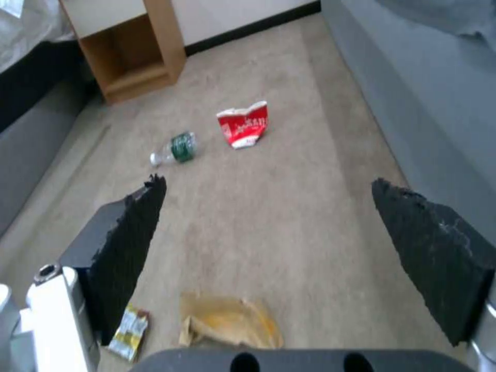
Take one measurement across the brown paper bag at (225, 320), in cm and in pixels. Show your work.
True span ≈ 16.4 cm
Endpoints: (181, 319), (275, 322)
Span in pixels = √((275 − 181)² + (322 − 319)²) = 94 px
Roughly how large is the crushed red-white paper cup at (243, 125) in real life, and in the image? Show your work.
True span ≈ 14.9 cm
Endpoints: (222, 131), (268, 120)
Span in pixels = √((268 − 222)² + (131 − 120)²) = 47 px
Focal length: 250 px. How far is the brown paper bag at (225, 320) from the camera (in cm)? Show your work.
Depth = focal length × true span ÷ span in pixels = 250 × 16.4 ÷ 94 = 43.6 cm
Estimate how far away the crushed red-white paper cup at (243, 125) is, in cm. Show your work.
Depth = focal length × true span ÷ span in pixels = 250 × 14.9 ÷ 47 = 79.3 cm
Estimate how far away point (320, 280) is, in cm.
47.1
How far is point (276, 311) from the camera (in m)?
0.457
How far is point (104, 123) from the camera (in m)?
1.245
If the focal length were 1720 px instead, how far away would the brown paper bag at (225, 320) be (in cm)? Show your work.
Depth = focal length × true span ÷ span in pixels = 1720 × 16.4 ÷ 94 = 300.1 cm
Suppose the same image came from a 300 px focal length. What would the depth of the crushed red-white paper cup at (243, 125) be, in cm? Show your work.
Depth = focal length × true span ÷ span in pixels = 300 × 14.9 ÷ 47 = 95.1 cm
